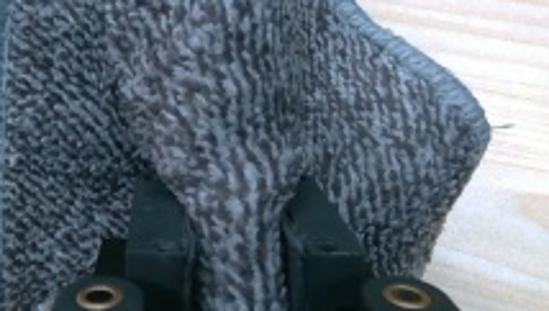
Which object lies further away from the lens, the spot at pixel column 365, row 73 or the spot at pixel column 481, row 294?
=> That would be the spot at pixel column 481, row 294.
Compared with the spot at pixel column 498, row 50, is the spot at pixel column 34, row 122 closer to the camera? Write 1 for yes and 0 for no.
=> 1
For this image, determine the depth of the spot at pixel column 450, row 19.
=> The camera is 20.3 cm from the spot at pixel column 450, row 19.
